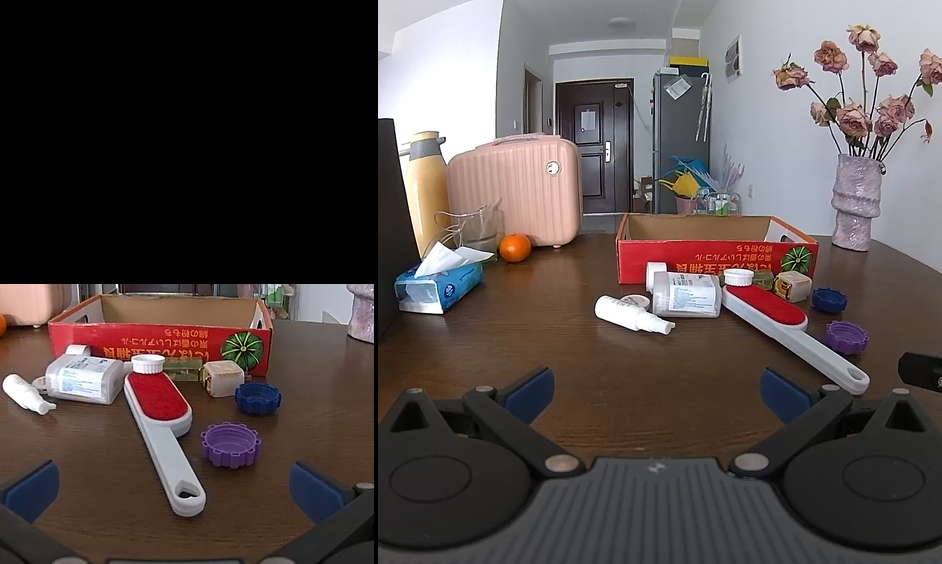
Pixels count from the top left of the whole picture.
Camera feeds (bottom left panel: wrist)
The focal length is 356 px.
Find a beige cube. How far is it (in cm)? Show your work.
Pixel: (224, 378)
Edges: (223, 360), (223, 397)
Size in pixels = 397 - 360 = 37 px
Actual size ≈ 4.8 cm
Distance = focal length × actual size / size in pixels = 356 × 4.8 / 37 = 46.2 cm
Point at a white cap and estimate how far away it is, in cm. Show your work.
Pixel: (148, 364)
Edges: (132, 364), (164, 364)
Size in pixels = 164 - 132 = 32 px
Actual size ≈ 3.9 cm
Distance = focal length × actual size / size in pixels = 356 × 3.9 / 32 = 43.4 cm
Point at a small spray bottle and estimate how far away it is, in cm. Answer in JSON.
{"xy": [27, 393], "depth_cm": 40.0}
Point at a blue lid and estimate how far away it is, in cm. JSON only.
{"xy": [257, 398], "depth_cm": 41.4}
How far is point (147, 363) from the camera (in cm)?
42.9
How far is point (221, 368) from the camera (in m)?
0.444
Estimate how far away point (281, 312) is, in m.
2.226
